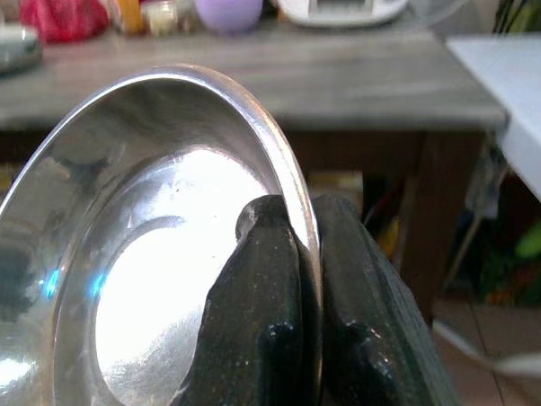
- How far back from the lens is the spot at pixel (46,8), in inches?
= 28.7
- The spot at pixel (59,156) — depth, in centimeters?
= 16.0
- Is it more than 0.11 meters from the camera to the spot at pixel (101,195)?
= Yes
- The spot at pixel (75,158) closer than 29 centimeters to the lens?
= Yes
